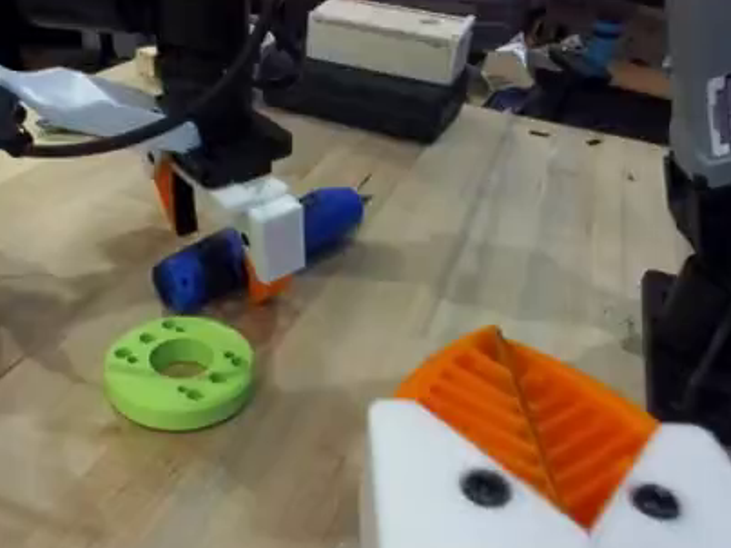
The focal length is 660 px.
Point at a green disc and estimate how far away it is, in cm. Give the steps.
Location: (180, 363)
Endpoints: (104, 374), (251, 374)
Size in pixels = 251 - 104 = 147 px
True size ≈ 8.4 cm
Depth = focal length · true size / size in pixels = 660 · 8.4 / 147 = 37.7 cm
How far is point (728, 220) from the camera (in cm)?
39.7
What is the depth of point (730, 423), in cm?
41.7
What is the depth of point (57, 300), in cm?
46.5
